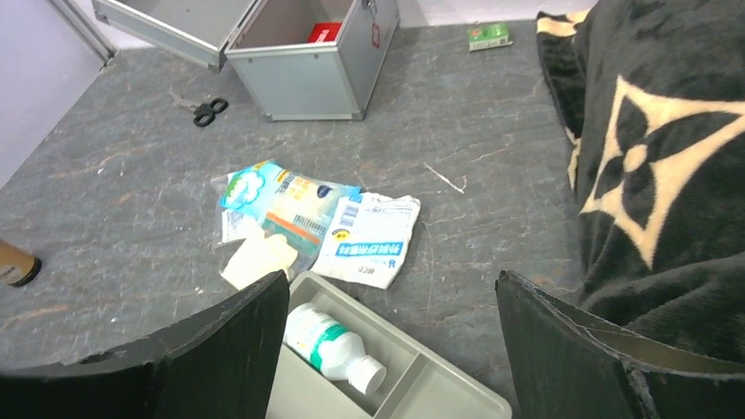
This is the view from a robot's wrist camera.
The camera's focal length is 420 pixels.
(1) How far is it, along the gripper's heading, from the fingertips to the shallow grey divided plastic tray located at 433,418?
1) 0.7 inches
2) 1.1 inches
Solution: 1
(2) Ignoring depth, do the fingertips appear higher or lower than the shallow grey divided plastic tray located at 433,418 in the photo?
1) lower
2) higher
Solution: 2
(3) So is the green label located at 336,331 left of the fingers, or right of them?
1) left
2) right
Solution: 1
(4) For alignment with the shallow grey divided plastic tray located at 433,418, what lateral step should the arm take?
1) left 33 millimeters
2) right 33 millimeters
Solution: 2
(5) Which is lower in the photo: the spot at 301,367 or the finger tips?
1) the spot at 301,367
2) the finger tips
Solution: 1
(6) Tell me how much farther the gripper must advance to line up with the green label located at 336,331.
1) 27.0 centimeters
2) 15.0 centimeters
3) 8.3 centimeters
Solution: 3
